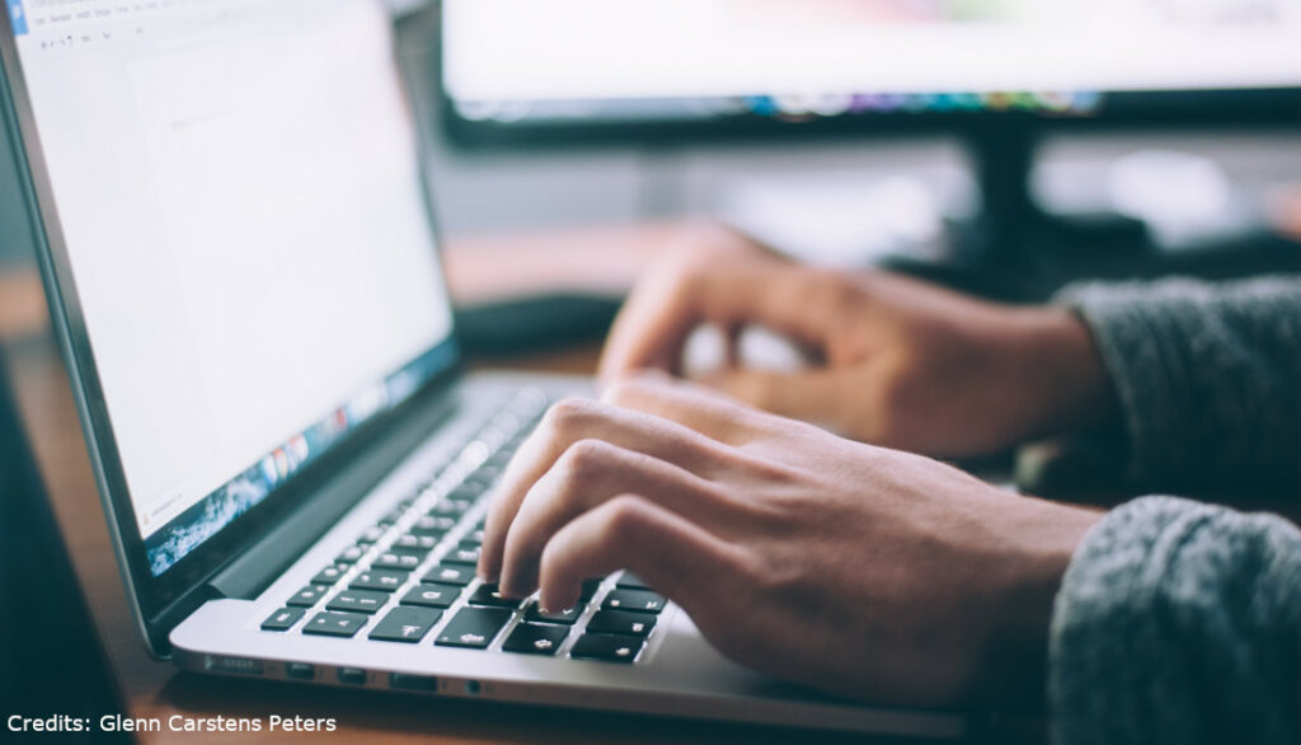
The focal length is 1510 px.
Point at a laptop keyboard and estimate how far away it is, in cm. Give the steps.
Position in the image: (445, 586)
Edge pixels: (324, 567), (663, 601)
Size in the image = sqrt((663 - 324)^2 + (601 - 567)^2) = 341 px
Physical size: about 9.5 cm
Distance from the camera = focal length * physical size / size in the image = 1510 * 9.5 / 341 = 42.1 cm
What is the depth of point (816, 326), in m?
0.570
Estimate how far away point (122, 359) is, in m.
0.410
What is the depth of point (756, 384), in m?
0.567
